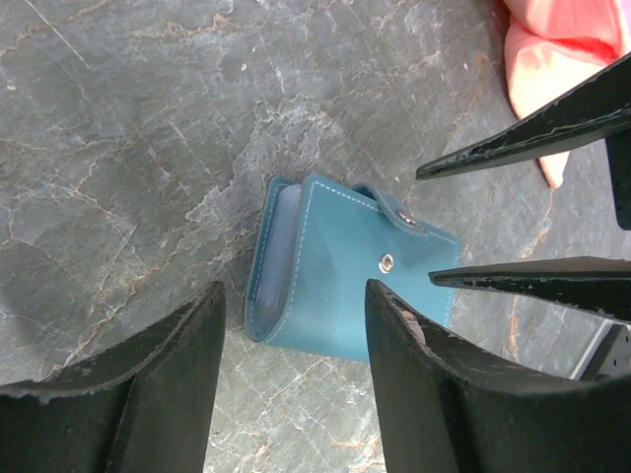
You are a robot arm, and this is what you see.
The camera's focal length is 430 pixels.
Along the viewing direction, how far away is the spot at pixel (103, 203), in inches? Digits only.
6.1
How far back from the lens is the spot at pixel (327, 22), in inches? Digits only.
9.2
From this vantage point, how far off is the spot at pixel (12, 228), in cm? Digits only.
13.6
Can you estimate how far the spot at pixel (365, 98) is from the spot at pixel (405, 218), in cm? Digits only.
8.4
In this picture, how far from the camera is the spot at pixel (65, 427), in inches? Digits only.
1.8
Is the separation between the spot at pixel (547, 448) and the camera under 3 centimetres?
Nope.
